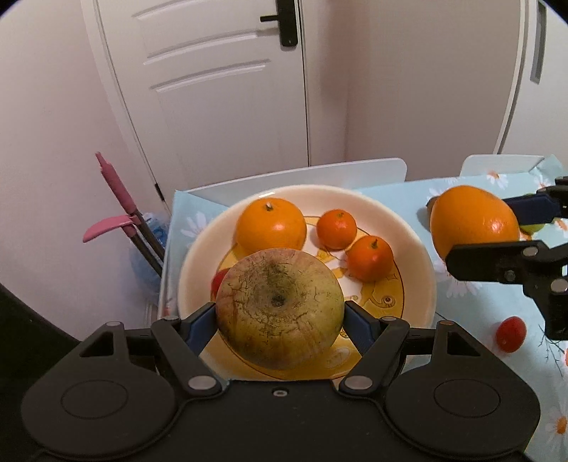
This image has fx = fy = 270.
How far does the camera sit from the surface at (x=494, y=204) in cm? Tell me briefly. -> I'd say 10.4 cm.
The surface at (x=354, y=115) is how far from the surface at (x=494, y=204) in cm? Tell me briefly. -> Around 108.7 cm, point to point.
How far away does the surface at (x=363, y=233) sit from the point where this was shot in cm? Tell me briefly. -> Close to 24.8 cm.
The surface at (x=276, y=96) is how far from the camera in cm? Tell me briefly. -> Looks like 97.9 cm.
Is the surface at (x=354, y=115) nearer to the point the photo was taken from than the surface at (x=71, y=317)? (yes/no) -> No.
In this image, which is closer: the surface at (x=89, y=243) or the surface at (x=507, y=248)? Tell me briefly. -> Looks like the surface at (x=507, y=248).
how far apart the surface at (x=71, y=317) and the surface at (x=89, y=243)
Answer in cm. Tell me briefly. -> ~25.5 cm
